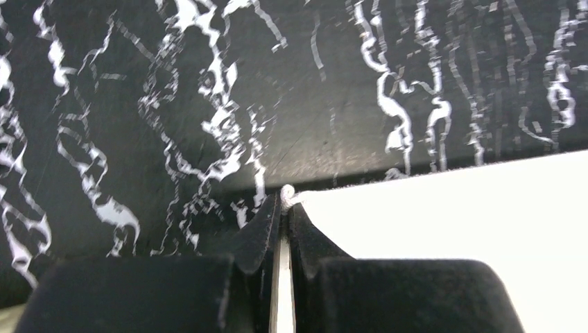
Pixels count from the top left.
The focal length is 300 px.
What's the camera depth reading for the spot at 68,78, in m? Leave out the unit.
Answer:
0.200
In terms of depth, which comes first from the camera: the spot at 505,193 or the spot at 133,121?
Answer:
spot at 133,121
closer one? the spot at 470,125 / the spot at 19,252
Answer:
spot at 19,252
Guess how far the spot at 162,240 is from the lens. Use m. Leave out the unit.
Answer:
0.209
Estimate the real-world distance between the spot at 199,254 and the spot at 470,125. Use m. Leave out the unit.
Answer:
0.245
